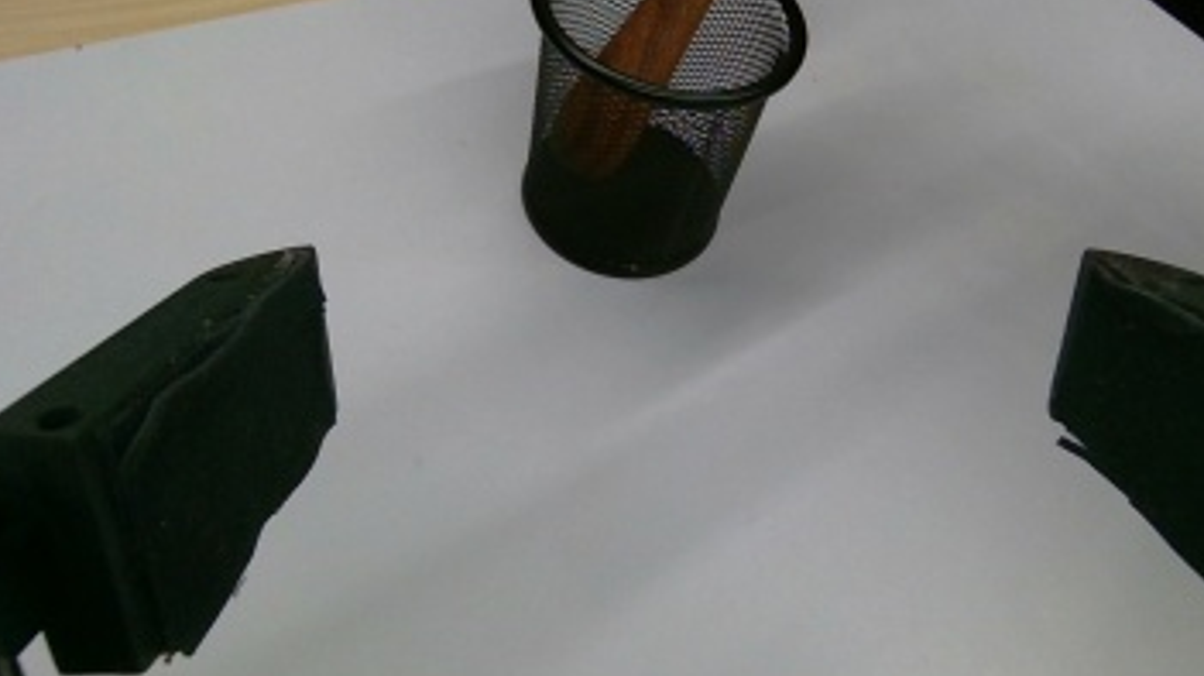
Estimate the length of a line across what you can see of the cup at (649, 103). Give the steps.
True size ≈ 7.3 cm
Edge pixels: (544, 51), (744, 150)
Size in pixels = sqrt((744 - 544)^2 + (150 - 51)^2) = 223 px
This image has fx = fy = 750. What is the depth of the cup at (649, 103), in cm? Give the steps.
Depth = focal length * true size / size in pixels = 750 * 7.3 / 223 = 24.6 cm
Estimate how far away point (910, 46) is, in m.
0.416
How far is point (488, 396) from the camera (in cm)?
25.5
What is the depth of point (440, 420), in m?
0.247
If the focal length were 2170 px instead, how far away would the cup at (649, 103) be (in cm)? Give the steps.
Depth = focal length * true size / size in pixels = 2170 * 7.3 / 223 = 71.0 cm
